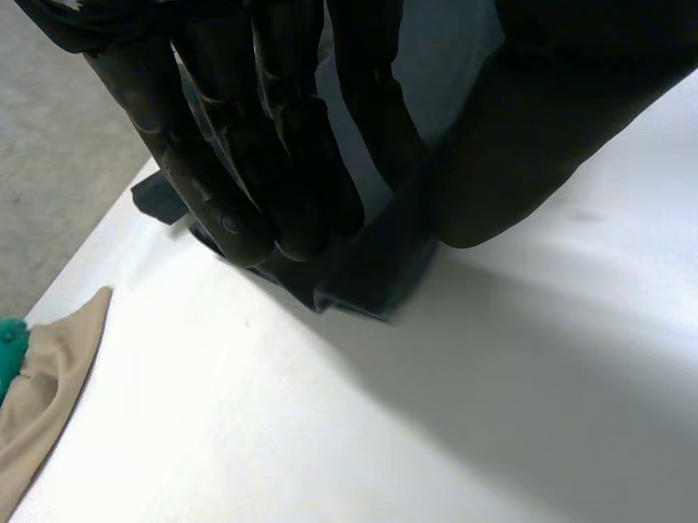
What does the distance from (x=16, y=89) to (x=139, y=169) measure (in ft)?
0.58

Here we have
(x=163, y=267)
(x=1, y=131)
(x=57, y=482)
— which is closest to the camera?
(x=57, y=482)

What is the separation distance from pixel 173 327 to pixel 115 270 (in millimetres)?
203

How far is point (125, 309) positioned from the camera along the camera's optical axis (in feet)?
1.31

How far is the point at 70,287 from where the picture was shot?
0.57 metres

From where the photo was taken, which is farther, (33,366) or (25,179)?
(25,179)

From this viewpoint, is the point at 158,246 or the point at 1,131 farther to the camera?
the point at 1,131

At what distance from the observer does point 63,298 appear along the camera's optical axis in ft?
1.85

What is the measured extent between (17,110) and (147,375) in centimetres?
49.7

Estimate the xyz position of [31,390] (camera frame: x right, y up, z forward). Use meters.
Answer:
(-0.257, -0.101, 0.341)

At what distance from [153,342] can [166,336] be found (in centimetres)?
1.6

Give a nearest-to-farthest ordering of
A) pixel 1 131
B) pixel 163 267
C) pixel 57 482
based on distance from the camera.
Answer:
pixel 57 482 < pixel 163 267 < pixel 1 131

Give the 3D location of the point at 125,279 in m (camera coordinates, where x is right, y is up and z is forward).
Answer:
(-0.232, -0.015, 0.442)

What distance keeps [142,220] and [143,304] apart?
7.16 inches

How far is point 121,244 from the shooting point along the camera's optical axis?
0.52 meters

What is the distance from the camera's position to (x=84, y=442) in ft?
1.03

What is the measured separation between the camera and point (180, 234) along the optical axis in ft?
1.38

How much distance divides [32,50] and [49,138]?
11.4 cm

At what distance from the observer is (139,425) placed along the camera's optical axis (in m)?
0.29

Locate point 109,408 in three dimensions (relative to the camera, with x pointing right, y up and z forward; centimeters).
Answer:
(-18.1, -10.8, 32.0)

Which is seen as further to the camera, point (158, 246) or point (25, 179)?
point (25, 179)

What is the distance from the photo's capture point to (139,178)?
669 millimetres

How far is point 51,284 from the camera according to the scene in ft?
2.13
